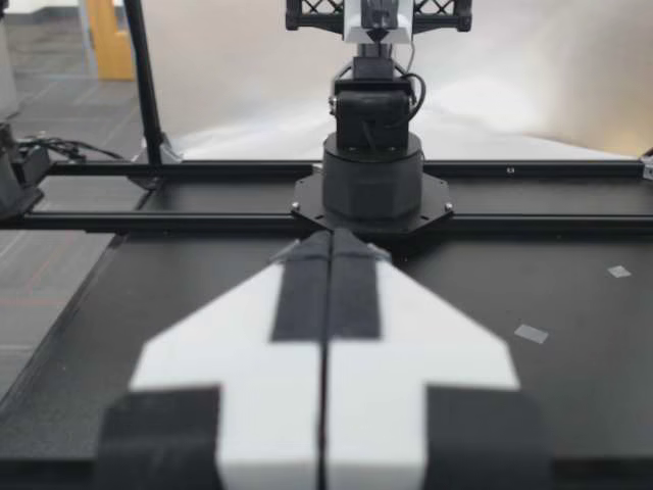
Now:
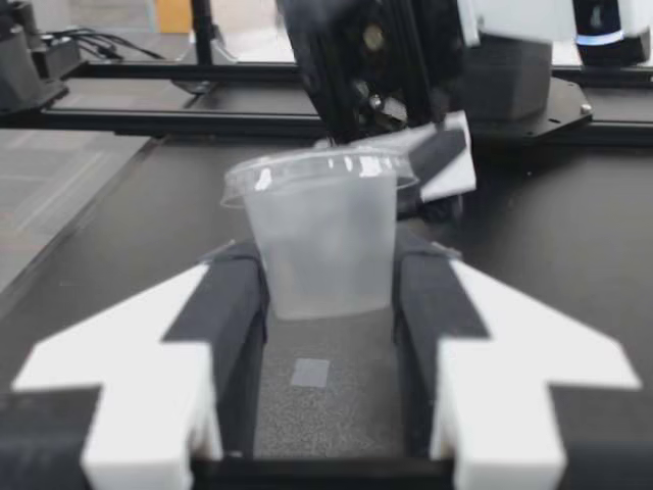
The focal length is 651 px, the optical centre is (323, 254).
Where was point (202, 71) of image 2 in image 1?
[153, 169]
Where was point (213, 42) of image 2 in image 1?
[162, 146]
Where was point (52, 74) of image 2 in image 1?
[29, 179]
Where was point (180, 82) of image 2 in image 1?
[135, 178]
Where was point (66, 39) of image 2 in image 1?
[37, 147]
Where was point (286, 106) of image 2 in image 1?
[223, 201]
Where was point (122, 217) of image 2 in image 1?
[102, 310]
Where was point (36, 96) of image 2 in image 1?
[18, 202]
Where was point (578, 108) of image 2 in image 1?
[442, 206]
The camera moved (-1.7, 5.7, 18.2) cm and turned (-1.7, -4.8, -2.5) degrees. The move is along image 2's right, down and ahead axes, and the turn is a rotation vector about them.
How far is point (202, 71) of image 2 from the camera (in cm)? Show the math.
Same point in image 1: (153, 169)
Lens distortion: small
Without the rotation = (153, 169) rotated by (1.7, 4.8, 2.5) degrees = (214, 145)
Parallax in y = 145 - 71 = 74 px
Pixels from centre = 145 - 254 = -109 px
Depth = (focal length * move down - pixels from centre * move ahead) / parallax = (651 * 5.7 - (-109) * 18.2) / 74 = (3710.7 - (-1983.8)) / 74 = 5694.5 / 74 = 77.0 cm
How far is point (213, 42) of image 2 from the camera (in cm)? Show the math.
Same point in image 1: (162, 146)
Lens distortion: small
Without the rotation = (162, 146) rotated by (1.7, 4.8, 2.5) degrees = (223, 122)
Parallax in y = 122 - 42 = 80 px
Pixels from centre = 122 - 254 = -132 px
Depth = (focal length * move down - pixels from centre * move ahead) / parallax = (651 * 5.7 - (-132) * 18.2) / 80 = (3710.7 - (-2402.4)) / 80 = 6113.1 / 80 = 76.4 cm
